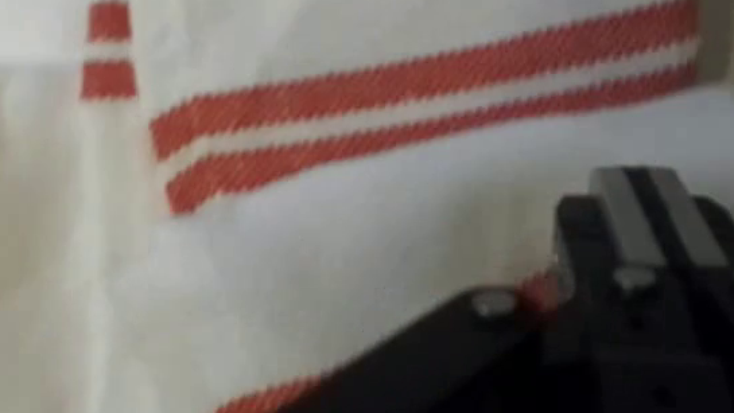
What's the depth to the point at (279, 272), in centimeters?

20.4 centimeters

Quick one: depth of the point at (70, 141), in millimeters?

242 millimeters

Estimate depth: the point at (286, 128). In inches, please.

8.7 inches

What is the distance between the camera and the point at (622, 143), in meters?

0.196 meters

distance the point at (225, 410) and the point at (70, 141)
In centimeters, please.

7.9 centimeters

